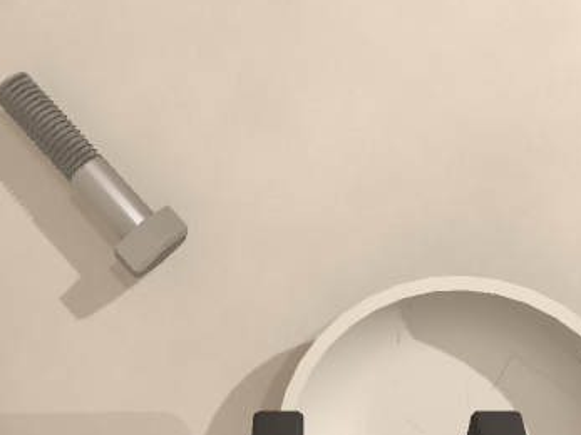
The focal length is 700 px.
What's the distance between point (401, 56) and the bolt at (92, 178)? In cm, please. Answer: Approximately 7.7 centimetres.
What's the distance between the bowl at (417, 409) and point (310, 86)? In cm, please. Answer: Approximately 7.9 centimetres.
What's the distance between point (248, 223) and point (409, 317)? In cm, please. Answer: Approximately 4.4 centimetres.
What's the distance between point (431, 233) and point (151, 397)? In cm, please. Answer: Approximately 8.0 centimetres.
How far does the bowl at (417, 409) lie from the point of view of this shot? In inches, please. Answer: Approximately 6.4 inches.
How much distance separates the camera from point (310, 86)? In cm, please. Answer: Approximately 16.4 centimetres.
